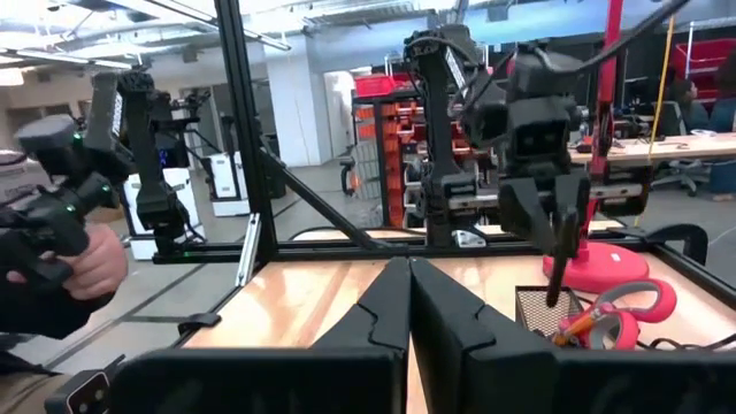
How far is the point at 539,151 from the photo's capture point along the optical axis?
13.68 inches

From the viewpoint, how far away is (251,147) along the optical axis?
699 millimetres

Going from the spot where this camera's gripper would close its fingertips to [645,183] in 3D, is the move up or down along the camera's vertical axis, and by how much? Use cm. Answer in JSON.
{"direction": "up", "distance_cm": 4.0}

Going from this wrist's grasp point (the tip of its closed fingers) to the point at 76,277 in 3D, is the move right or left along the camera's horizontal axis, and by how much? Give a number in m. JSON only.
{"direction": "left", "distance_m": 0.298}

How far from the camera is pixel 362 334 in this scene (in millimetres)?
62

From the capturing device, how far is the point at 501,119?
0.437 metres

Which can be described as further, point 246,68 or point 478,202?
point 246,68

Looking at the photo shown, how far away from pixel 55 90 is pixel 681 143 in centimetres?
582.1

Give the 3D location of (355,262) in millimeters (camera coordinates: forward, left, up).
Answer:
(714, 27, -105)

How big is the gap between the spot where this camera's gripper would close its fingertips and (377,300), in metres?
0.034

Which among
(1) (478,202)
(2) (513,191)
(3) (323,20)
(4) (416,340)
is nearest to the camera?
(4) (416,340)

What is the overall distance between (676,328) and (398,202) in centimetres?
205.8

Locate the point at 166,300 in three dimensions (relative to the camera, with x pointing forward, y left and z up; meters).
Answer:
(2.309, 1.270, -0.578)

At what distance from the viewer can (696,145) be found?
1.986m

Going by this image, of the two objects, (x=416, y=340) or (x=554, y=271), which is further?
(x=554, y=271)

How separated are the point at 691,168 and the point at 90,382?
4.363 metres

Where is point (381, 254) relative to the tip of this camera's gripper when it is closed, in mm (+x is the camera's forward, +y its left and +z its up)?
(611, -11, -72)

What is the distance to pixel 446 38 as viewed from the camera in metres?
0.559

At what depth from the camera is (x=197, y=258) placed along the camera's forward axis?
2.581 feet

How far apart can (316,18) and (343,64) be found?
2.006 feet

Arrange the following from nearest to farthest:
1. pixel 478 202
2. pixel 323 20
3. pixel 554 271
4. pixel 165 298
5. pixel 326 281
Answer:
pixel 554 271 < pixel 478 202 < pixel 326 281 < pixel 165 298 < pixel 323 20

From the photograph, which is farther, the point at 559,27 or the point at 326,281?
the point at 559,27

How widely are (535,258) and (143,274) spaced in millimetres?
2888

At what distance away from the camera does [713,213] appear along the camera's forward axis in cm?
281.5

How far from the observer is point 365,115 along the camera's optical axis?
251.9 cm

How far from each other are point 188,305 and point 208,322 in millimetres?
1943

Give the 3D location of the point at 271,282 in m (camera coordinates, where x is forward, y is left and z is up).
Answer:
(0.664, 0.175, -0.133)
